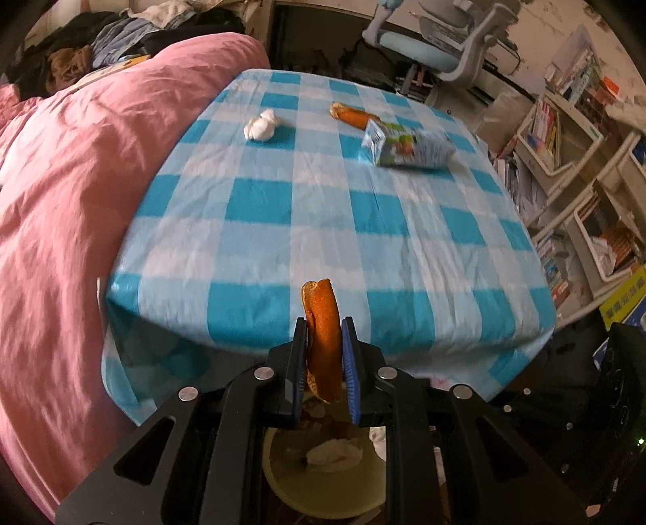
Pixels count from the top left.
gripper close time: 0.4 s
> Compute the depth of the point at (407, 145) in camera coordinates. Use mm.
Approx. 256 mm
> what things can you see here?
a table with a checked cloth, orange peels, a crumpled white tissue, a crumpled wrapper or carton, a bin, a pink bedspread, an office chair, shelves of books and a black gripper.
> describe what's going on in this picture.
a black gripper holds a piece of orange peel over a bin beside a table with a blue and white checked cloth, where some more trash is lying.
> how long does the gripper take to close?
it takes 0.4 s to close.
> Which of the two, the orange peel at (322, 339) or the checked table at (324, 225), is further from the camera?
The checked table
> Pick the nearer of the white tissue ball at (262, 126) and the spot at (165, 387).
The spot at (165, 387)
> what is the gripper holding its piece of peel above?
an open bin with trash in it
